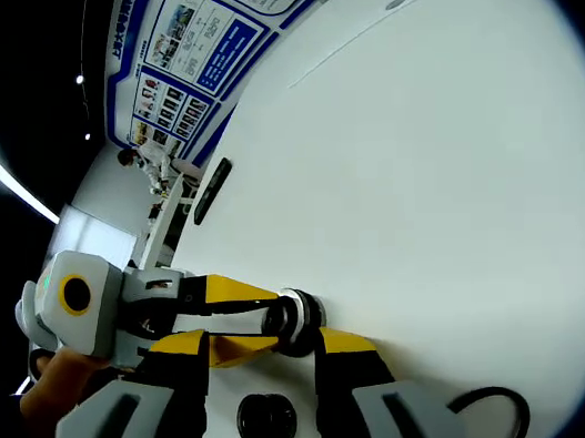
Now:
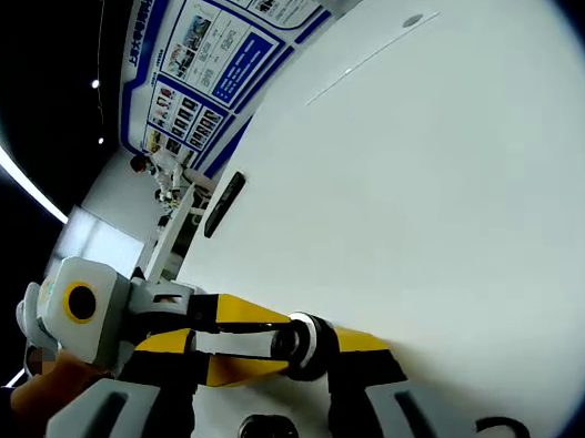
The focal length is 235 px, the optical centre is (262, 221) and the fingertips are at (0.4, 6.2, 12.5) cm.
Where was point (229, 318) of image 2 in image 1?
[218, 298]
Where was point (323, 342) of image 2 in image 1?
[310, 316]
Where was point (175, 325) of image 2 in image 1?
[169, 311]
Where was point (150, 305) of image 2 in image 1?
[142, 292]
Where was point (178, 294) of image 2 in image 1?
[168, 279]
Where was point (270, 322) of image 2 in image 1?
[258, 299]
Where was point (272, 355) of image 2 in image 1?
[263, 332]
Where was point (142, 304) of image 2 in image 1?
[135, 292]
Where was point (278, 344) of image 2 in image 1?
[267, 321]
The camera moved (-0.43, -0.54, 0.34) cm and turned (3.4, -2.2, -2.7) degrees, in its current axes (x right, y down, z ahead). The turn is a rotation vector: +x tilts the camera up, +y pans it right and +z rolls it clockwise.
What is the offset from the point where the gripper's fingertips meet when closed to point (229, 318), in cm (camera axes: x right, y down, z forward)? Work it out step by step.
In image 1: (218, 298)
Lens distortion: small
Corrected for the turn = (218, 298) rotated by (-3.4, 2.2, 2.7) degrees = (222, 311)
Disparity in x = 222 − 229 = -7 px, too small to triangulate
Estimated depth ≈ 13.4 cm
Right of the camera ≈ -2.0 cm
Down from the camera ≈ 6.0 cm
From the fingertips = (right, down, depth) − fingertips = (-2.0, 6.0, 13.4) − (0.4, 6.2, 12.5) = (-2.4, -0.2, 0.9) cm
Between the fingers? maybe
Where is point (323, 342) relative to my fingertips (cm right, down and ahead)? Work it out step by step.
In image 1: (310, 316)
Lens distortion: too large to triangulate
Estimated depth ≈ 11.5 cm
Right of the camera ≈ 3.4 cm
Down from the camera ≈ 6.7 cm
From the fingertips = (right, down, depth) − fingertips = (3.4, 6.7, 11.5) − (0.4, 6.2, 12.5) = (3.0, 0.5, -1.0) cm
Between the fingers? maybe
